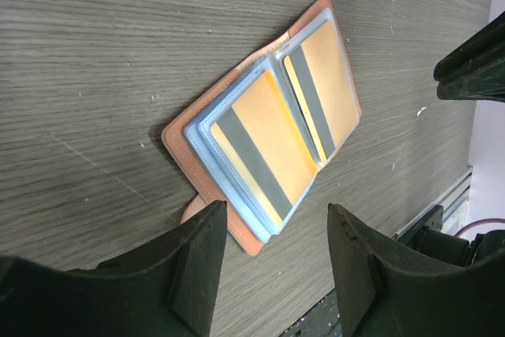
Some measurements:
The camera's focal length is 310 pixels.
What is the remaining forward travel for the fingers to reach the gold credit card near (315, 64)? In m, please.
Roughly 0.100 meters.
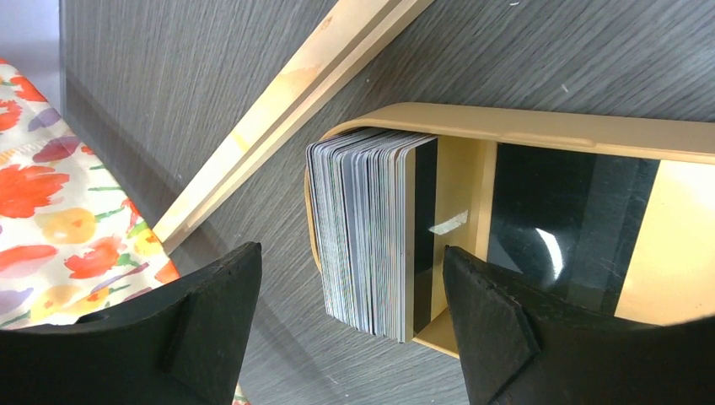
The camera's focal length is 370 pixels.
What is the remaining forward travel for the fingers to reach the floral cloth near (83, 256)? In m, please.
Roughly 0.053 meters.
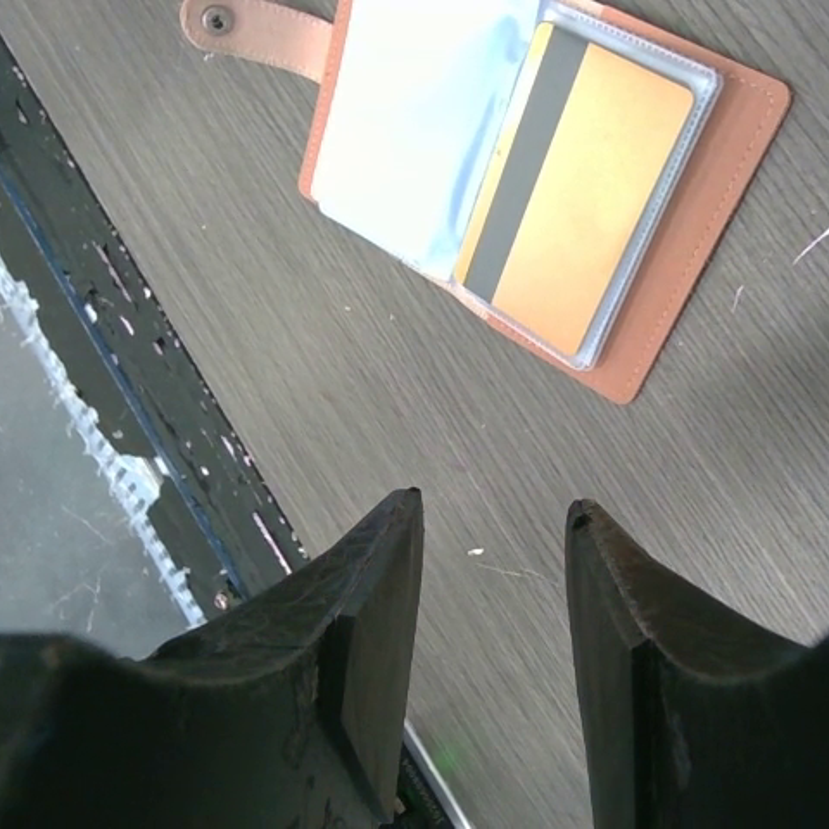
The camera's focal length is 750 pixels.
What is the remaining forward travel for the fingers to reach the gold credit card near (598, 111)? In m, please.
Roughly 0.122 meters.
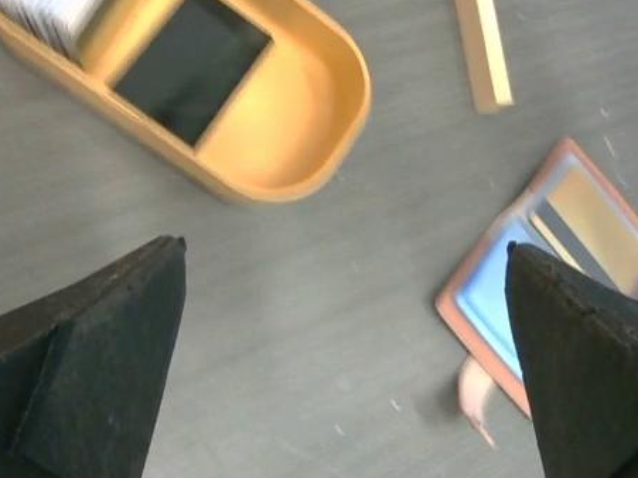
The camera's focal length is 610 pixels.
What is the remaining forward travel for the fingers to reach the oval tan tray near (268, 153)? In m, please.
Roughly 0.138 meters.
